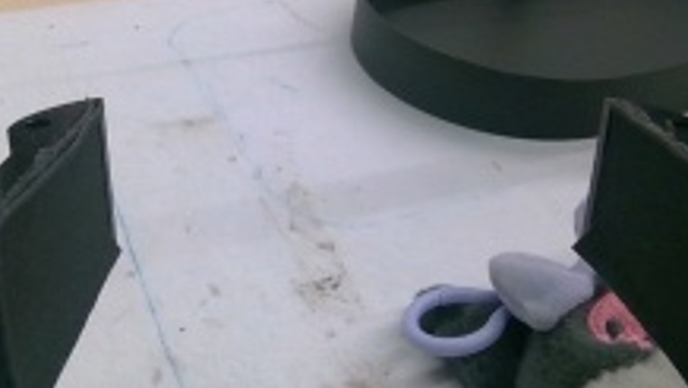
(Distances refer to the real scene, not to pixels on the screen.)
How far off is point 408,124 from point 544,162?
57 mm

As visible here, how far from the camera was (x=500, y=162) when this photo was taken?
28.1 centimetres

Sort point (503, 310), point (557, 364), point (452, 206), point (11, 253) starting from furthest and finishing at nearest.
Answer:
point (452, 206), point (503, 310), point (557, 364), point (11, 253)

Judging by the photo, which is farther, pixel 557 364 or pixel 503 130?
pixel 503 130

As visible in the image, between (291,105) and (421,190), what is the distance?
7.2cm

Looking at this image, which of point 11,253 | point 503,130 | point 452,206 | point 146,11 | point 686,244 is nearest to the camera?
point 11,253

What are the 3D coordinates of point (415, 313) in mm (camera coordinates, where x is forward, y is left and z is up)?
(194, -19, -33)

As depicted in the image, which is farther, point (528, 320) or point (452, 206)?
point (452, 206)

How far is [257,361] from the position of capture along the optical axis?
0.20 metres

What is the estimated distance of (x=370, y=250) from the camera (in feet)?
0.77

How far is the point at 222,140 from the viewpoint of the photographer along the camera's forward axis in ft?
0.90

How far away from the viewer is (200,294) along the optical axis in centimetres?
21.2

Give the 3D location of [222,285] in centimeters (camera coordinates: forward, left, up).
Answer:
(21.6, 3.9, -2.9)

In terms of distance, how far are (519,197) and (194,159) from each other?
12.5 cm

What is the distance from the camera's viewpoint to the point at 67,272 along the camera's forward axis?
0.08 m

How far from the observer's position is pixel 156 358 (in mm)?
194

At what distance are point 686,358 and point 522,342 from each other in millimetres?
87

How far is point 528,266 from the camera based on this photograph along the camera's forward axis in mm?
179

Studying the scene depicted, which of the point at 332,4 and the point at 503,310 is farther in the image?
the point at 332,4

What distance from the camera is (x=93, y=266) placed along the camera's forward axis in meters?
0.09

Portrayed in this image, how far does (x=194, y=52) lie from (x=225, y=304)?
15.7 centimetres

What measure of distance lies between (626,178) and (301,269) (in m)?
0.14

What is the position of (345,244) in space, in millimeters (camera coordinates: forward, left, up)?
(236, 0, -17)
